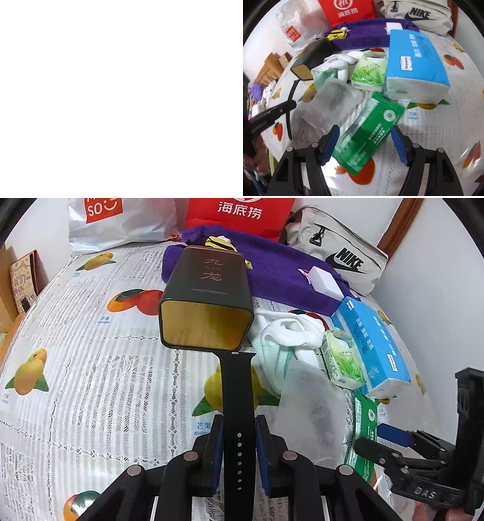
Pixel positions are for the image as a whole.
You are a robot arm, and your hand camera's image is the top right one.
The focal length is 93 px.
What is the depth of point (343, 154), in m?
0.12
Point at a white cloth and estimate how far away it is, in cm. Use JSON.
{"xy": [335, 65], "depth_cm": 16.5}
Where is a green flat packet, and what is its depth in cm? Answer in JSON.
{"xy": [371, 132], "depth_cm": 12.5}
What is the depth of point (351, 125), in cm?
13.7
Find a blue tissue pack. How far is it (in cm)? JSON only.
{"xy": [416, 60], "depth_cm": 9.8}
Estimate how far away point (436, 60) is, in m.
0.09
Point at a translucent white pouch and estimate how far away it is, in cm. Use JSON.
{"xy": [336, 99], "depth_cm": 16.8}
